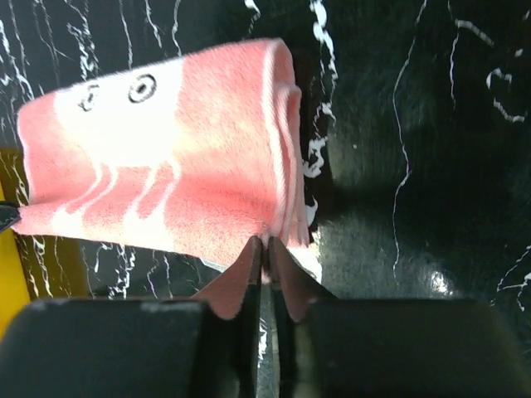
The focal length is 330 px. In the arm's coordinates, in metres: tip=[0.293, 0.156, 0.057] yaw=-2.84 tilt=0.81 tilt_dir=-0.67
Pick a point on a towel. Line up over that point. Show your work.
Towel: at (172, 155)
Going straight down, the gripper lands at: (297, 225)
Offset right in the image ≈ -0.075 m
Offset up in the image ≈ 0.037 m
Image right, in the arm's axes = (cos(yaw), sin(yaw)) = (cos(-2.84), sin(-2.84)) = (-0.955, -0.297)
Image up, in the arm's axes = (-sin(yaw), cos(yaw)) = (0.297, -0.955)
Move = offset right * image right + offset up * image up = -0.075 * (-0.955, -0.297) + 0.037 * (0.297, -0.955) = (0.083, -0.013) m
New position = tip + move = (0.293, 0.156) + (0.083, -0.013) = (0.376, 0.143) m
Distance to move = sqrt(0.083^2 + (-0.013)^2) = 0.084 m
Lined up before the move (within 0.02 m)? 0.084 >= 0.02, so no
